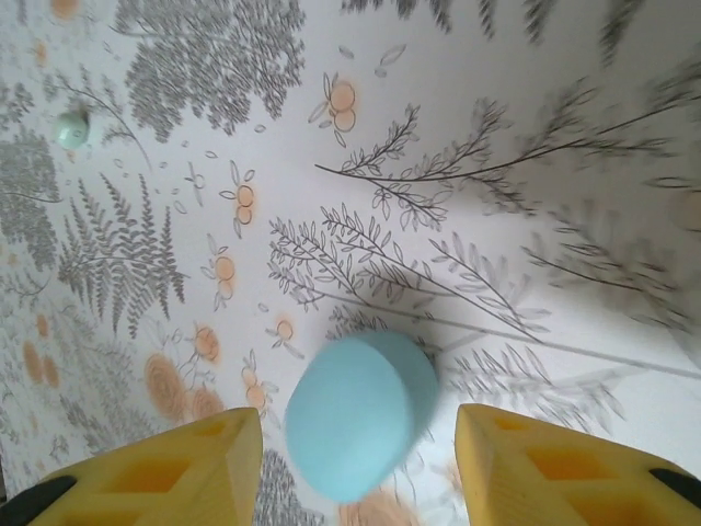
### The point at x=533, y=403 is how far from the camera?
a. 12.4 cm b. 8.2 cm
a

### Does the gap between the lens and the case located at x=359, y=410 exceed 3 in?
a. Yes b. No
a

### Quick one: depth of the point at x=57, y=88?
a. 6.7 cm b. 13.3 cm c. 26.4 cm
c

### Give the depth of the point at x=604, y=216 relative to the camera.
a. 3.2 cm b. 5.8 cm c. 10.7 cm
c

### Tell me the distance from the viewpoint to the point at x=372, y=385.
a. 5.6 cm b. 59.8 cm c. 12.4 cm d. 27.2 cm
c

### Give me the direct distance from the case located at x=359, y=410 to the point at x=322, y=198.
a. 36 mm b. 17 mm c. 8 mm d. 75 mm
d

